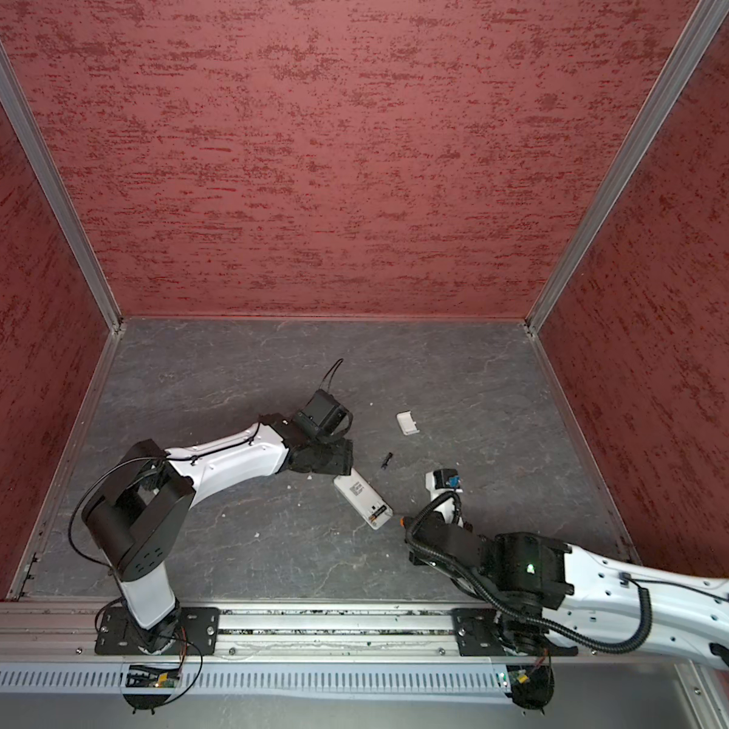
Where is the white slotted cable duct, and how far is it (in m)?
(486, 676), 0.719 m
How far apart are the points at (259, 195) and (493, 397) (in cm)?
73.1
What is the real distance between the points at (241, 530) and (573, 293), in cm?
98.1
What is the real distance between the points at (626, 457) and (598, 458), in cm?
9.5
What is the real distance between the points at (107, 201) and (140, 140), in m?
0.179
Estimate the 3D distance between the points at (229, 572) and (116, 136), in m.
0.880
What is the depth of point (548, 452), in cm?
98.5
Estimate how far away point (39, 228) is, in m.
0.933
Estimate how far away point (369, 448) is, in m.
0.987
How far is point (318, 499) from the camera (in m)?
0.906
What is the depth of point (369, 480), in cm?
93.3
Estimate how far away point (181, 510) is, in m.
0.474
